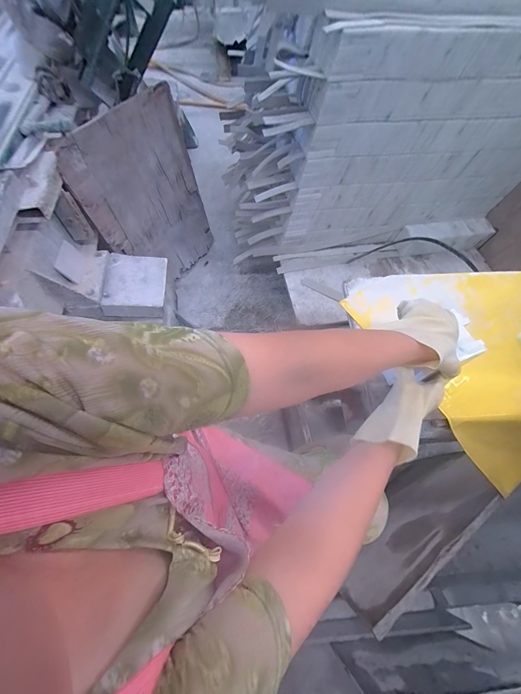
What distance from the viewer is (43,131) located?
2.892ft

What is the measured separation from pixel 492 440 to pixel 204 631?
1.930ft

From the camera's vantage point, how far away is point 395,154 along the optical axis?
3.431 feet

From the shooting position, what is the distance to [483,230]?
136.5cm

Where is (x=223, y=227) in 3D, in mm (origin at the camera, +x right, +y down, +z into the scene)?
(-231, -742, 1738)

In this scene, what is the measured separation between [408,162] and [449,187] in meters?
0.277

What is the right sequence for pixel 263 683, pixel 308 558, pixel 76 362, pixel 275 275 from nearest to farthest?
pixel 76 362, pixel 263 683, pixel 308 558, pixel 275 275

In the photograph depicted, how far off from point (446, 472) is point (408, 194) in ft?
3.607

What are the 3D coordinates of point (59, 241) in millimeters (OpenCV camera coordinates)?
(-697, -367, 973)

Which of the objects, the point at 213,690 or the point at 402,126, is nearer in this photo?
the point at 213,690

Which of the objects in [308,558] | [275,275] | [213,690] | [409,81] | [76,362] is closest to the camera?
[76,362]

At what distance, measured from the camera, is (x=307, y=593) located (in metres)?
0.244

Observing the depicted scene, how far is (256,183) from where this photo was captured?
1.200 metres

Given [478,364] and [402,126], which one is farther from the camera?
[402,126]

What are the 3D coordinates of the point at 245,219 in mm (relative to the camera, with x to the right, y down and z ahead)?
(-74, -620, 1360)

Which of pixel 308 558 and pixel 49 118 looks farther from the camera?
pixel 49 118

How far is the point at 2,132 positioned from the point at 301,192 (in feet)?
3.188

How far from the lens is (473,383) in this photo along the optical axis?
1.646 ft

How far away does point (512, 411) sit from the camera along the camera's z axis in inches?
18.97

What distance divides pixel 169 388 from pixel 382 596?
0.651 metres

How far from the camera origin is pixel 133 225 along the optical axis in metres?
1.207

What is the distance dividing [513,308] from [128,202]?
4.354ft

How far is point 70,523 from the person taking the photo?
0.486ft
